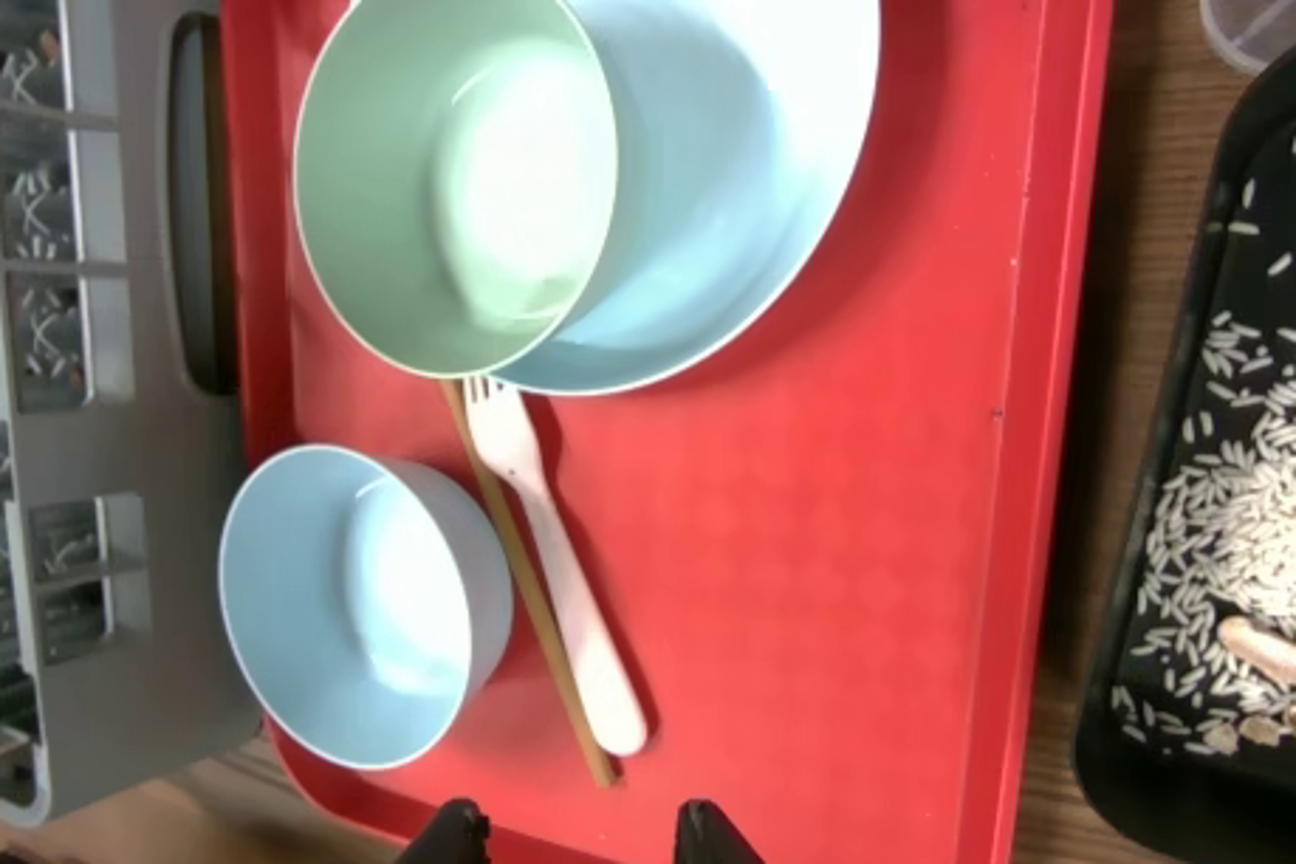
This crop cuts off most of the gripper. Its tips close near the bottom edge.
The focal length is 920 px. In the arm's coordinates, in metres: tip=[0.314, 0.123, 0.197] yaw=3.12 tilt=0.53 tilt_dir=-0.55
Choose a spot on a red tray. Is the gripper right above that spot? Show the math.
Red tray: pixel (803, 492)
Where the gripper would land: (890, 520)
Offset right in the picture ≈ -0.027 m
Offset up in the picture ≈ 0.006 m
Picture right, in the arm's axes = (cos(yaw), sin(yaw)) = (cos(3.12), sin(3.12)) = (-1.000, 0.022)
Picture up, in the arm's axes = (-sin(yaw), cos(yaw)) = (-0.022, -1.000)
Move = offset right × picture right + offset up × picture up = -0.027 × (-1.000, 0.022) + 0.006 × (-0.022, -1.000) = (0.027, -0.007) m
Target = tip + move = (0.314, 0.123) + (0.027, -0.007) = (0.341, 0.116) m
Length of the move = √(0.027² + (-0.007)²) = 0.028 m
Lined up (within 0.02 m)? 0.028 ≥ 0.02, so no
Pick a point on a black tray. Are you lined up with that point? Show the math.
Black tray: pixel (1260, 817)
Where the gripper would land: (890, 520)
Offset right in the picture ≈ 0.098 m
Offset up in the picture ≈ -0.068 m
Picture right, in the arm's axes = (cos(yaw), sin(yaw)) = (cos(3.12), sin(3.12)) = (-1.000, 0.022)
Picture up, in the arm's axes = (-sin(yaw), cos(yaw)) = (-0.022, -1.000)
Move = offset right × picture right + offset up × picture up = 0.098 × (-1.000, 0.022) + (-0.068) × (-0.022, -1.000) = (-0.097, 0.070) m
Target = tip + move = (0.314, 0.123) + (-0.097, 0.070) = (0.217, 0.193) m
Length of the move = √((-0.097)² + 0.070²) = 0.120 m
Lined up (within 0.02 m)? 0.120 ≥ 0.02, so no
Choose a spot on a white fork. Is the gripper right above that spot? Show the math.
White fork: pixel (504, 433)
Where the gripper would land: (890, 520)
Offset right in the picture ≈ -0.131 m
Offset up in the picture ≈ 0.020 m
Picture right, in the arm's axes = (cos(yaw), sin(yaw)) = (cos(3.12), sin(3.12)) = (-1.000, 0.022)
Picture up, in the arm's axes = (-sin(yaw), cos(yaw)) = (-0.022, -1.000)
Move = offset right × picture right + offset up × picture up = -0.131 × (-1.000, 0.022) + 0.020 × (-0.022, -1.000) = (0.131, -0.023) m
Target = tip + move = (0.314, 0.123) + (0.131, -0.023) = (0.445, 0.100) m
Length of the move = √(0.131² + (-0.023)²) = 0.133 m
Lined up (within 0.02 m)? 0.133 ≥ 0.02, so no
